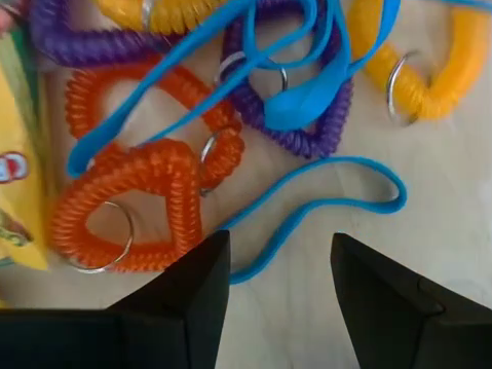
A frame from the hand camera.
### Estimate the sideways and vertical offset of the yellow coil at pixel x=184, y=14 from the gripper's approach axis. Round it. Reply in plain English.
The alignment correction needed for the yellow coil at pixel x=184, y=14 in the gripper's frame is 0.03 m to the left and 0.07 m up.

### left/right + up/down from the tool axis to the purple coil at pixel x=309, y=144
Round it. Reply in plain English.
Shift 0.01 m to the right and 0.03 m up.

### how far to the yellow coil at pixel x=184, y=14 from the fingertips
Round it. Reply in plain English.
About 0.08 m from the yellow coil at pixel x=184, y=14.

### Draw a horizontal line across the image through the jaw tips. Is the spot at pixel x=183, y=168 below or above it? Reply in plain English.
The spot at pixel x=183, y=168 appears above the jaw tips in the image.

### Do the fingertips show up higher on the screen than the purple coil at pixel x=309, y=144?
No.

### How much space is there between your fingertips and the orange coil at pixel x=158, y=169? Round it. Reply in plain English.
The gap is 0.05 m.

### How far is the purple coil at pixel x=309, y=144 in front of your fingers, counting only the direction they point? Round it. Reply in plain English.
The purple coil at pixel x=309, y=144 is 0.02 m ahead.

